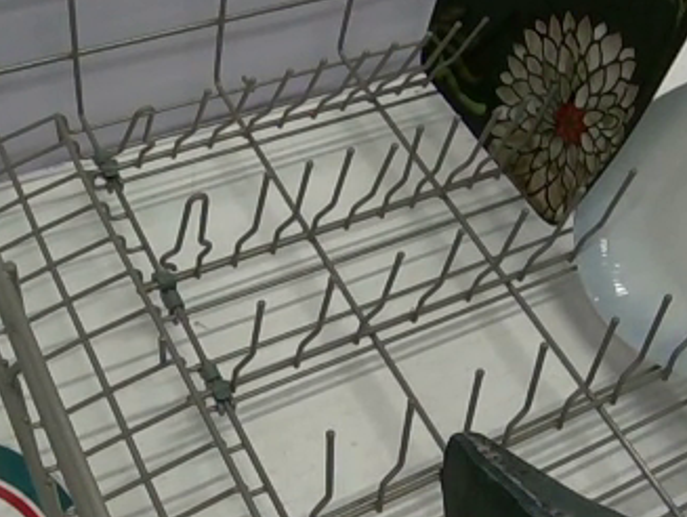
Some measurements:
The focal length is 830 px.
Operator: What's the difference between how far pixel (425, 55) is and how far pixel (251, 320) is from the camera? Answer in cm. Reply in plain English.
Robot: Around 13.1 centimetres deeper.
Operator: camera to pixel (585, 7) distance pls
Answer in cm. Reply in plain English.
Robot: Maybe 53.5 centimetres.
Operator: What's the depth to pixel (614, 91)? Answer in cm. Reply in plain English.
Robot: It's roughly 53.1 centimetres from the lens.
